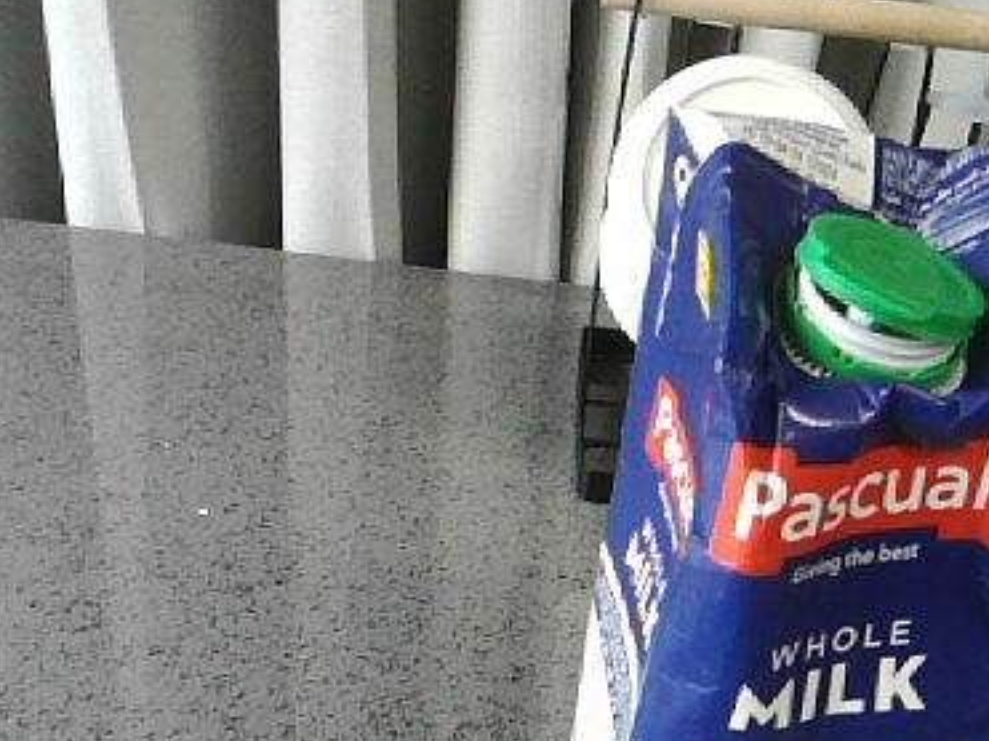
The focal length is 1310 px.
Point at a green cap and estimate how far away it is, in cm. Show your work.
Position in the image: (881, 270)
Opposite edges: (807, 229), (977, 324)
Apparent size = √((977 − 807)² + (324 − 229)²) = 195 px
Physical size ≈ 2.9 cm
Depth = focal length × physical size ÷ apparent size = 1310 × 2.9 ÷ 195 = 19.5 cm
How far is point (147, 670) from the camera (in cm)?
39.4
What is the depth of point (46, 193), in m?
0.69
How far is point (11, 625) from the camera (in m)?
0.40
